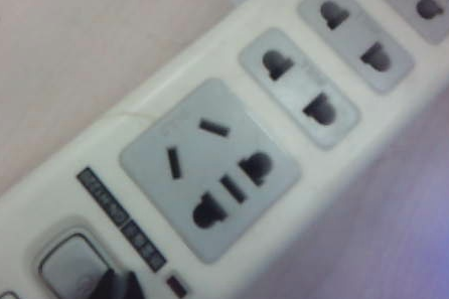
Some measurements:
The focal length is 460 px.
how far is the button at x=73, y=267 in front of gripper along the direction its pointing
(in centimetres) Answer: 0.6 centimetres
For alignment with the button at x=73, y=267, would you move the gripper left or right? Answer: left
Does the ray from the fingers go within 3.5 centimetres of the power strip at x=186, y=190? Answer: yes
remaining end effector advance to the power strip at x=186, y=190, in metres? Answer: 0.021 metres
